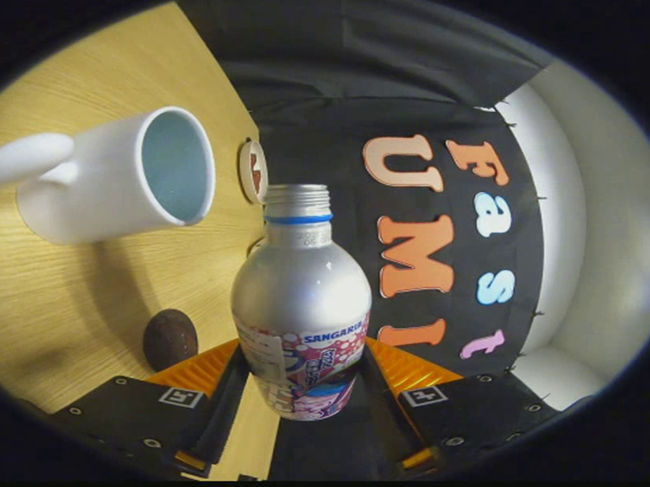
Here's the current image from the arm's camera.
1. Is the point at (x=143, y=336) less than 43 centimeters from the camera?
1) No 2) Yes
2)
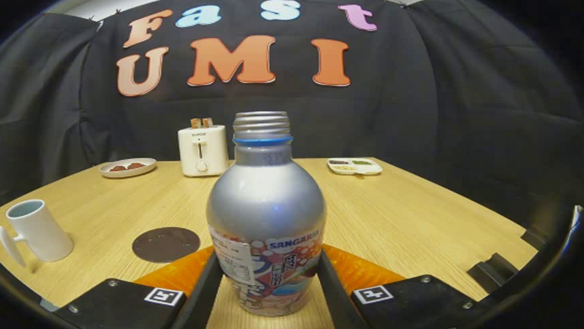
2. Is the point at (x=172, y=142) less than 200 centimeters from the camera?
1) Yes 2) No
1)
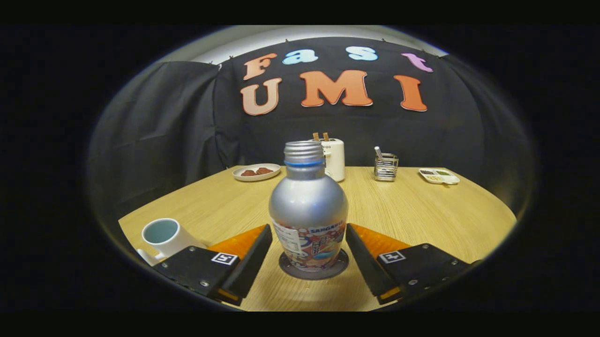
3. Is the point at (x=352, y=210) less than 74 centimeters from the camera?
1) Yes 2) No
1)
